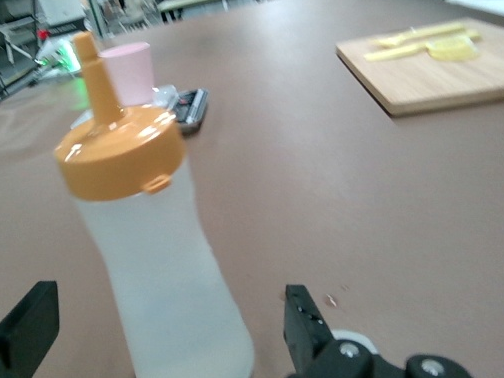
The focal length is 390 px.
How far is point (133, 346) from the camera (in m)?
0.188
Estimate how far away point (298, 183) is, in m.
0.376
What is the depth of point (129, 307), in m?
0.174
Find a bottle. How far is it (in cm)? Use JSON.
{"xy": [123, 164], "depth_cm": 13.9}
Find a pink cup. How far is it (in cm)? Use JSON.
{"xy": [128, 61], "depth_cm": 56.7}
